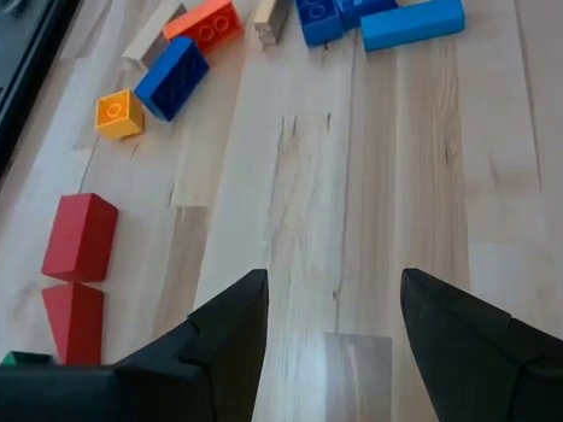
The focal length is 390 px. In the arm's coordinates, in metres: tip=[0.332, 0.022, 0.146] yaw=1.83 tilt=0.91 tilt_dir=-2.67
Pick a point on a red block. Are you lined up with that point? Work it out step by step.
Red block: pixel (78, 252)
Spot straight below the gripper: (377, 370)
Error right in the picture ≈ -0.194 m
Error up in the picture ≈ 0.078 m
Picture right, in the arm's axes = (cos(yaw), sin(yaw)) = (cos(1.83), sin(1.83)) = (-0.256, 0.967)
Picture up, in the arm's axes = (-sin(yaw), cos(yaw)) = (-0.967, -0.256)
Move = error right · picture right + error up · picture up = -0.194 · (-0.256, 0.967) + 0.078 · (-0.967, -0.256) = (-0.026, -0.208) m
Goal = tip + move = (0.332, 0.022) + (-0.026, -0.208) = (0.306, -0.186) m
Distance to move = √((-0.026)² + (-0.208)²) = 0.210 m
Lined up (within 0.02 m)? 0.210 ≥ 0.02, so no
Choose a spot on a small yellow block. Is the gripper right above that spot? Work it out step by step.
Small yellow block: pixel (118, 107)
Spot straight below the gripper: (377, 370)
Error right in the picture ≈ -0.192 m
Error up in the picture ≈ 0.211 m
Picture right, in the arm's axes = (cos(yaw), sin(yaw)) = (cos(1.83), sin(1.83)) = (-0.256, 0.967)
Picture up, in the arm's axes = (-sin(yaw), cos(yaw)) = (-0.967, -0.256)
Move = error right · picture right + error up · picture up = -0.192 · (-0.256, 0.967) + 0.211 · (-0.967, -0.256) = (-0.155, -0.240) m
Goal = tip + move = (0.332, 0.022) + (-0.155, -0.240) = (0.177, -0.218) m
Distance to move = √((-0.155)² + (-0.240)²) = 0.286 m
Lined up (within 0.02 m)? 0.286 ≥ 0.02, so no
